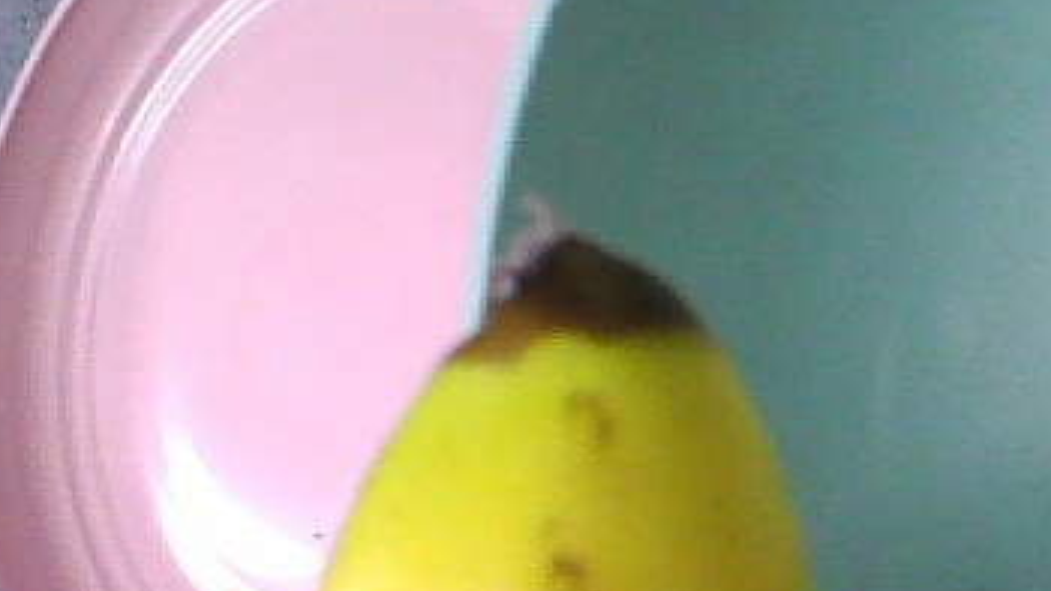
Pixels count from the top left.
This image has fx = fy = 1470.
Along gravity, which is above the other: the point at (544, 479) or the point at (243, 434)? the point at (544, 479)
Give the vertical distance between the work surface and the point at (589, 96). 8.2 centimeters
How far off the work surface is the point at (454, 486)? 15.5 centimeters
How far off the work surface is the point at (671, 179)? 6.7 centimeters
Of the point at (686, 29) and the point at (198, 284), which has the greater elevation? the point at (686, 29)
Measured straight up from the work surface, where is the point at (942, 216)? 3.3 centimeters
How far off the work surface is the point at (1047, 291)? 2.3 centimeters
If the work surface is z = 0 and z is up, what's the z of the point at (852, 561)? 4.0 centimeters
